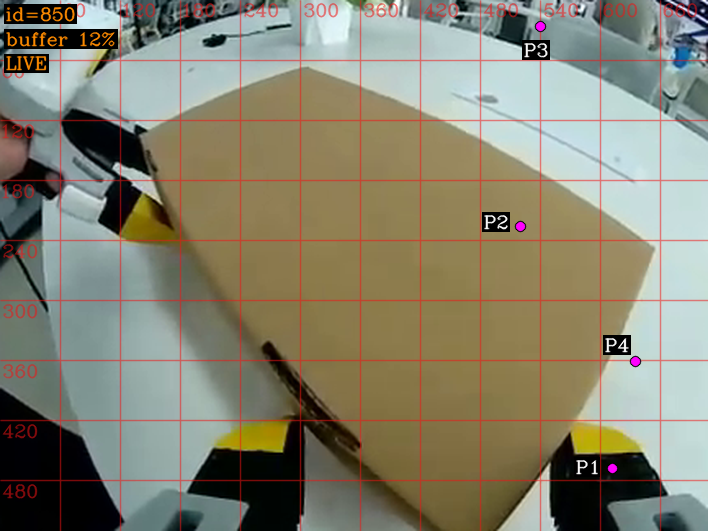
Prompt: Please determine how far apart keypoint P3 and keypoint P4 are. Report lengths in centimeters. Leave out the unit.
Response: 332.8

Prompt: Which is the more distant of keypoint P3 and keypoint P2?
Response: keypoint P3

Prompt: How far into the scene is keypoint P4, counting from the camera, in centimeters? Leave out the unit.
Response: 17.8

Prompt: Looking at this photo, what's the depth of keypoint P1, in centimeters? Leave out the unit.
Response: 6.0

